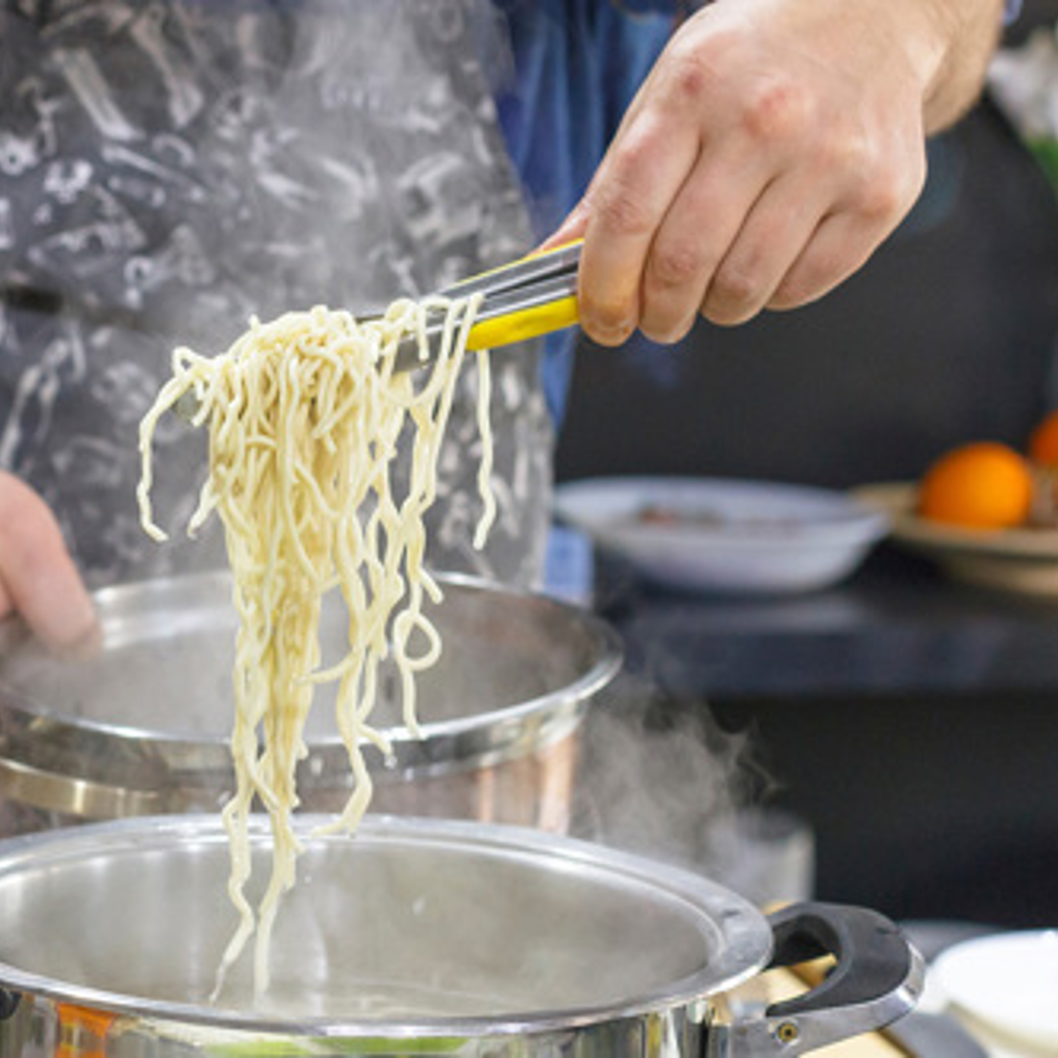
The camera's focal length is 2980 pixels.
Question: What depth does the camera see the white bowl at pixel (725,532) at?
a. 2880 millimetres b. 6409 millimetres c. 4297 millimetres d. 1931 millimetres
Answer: d

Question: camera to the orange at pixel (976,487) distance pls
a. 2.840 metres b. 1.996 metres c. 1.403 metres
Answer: b

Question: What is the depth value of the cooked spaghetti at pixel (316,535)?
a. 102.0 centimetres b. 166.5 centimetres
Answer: a

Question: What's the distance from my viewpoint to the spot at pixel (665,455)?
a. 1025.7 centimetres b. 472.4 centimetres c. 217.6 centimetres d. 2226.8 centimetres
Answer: c

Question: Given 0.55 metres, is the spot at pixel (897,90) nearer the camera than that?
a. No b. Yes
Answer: a

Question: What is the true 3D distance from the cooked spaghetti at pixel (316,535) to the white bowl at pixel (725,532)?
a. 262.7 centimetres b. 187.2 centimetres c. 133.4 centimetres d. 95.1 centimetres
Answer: d

